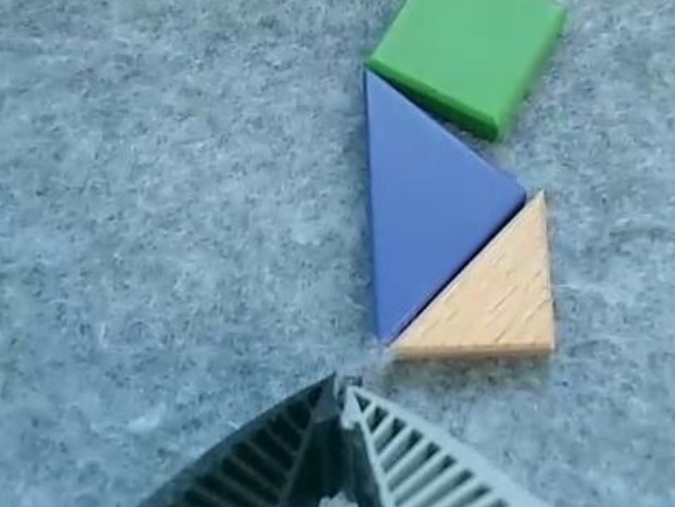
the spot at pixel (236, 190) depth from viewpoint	17.3 centimetres
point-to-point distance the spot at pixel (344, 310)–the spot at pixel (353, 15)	7.2 centimetres
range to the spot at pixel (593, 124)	17.7 centimetres
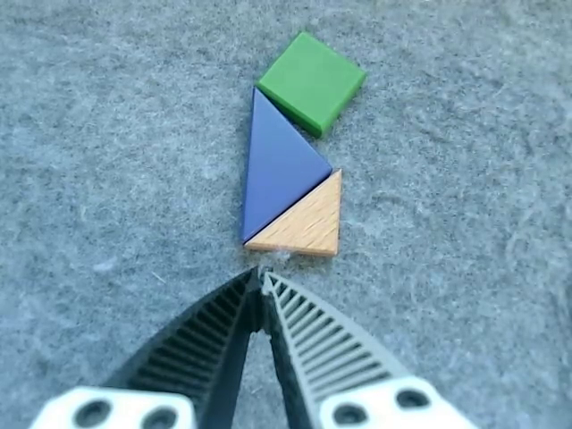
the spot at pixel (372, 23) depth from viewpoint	18.4 centimetres
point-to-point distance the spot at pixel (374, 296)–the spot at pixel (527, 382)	6.8 centimetres
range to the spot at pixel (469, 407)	15.3 centimetres
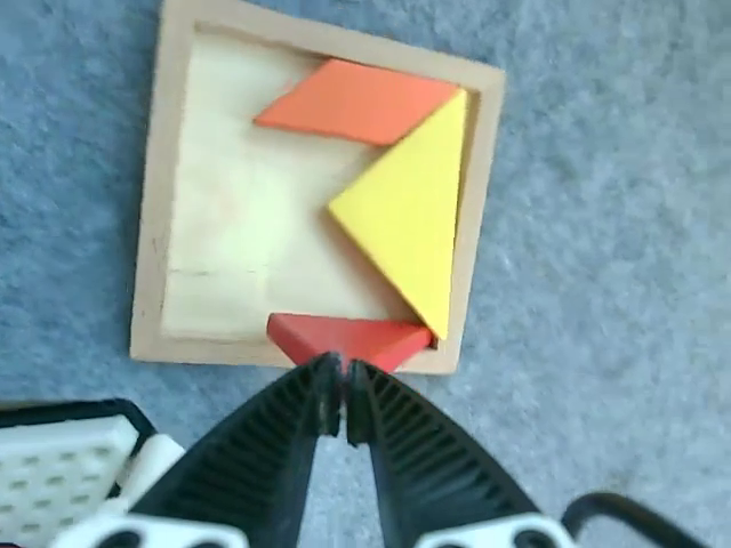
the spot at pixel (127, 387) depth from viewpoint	21.2 centimetres
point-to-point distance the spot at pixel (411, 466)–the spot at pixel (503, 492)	1.6 centimetres
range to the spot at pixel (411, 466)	9.2 centimetres
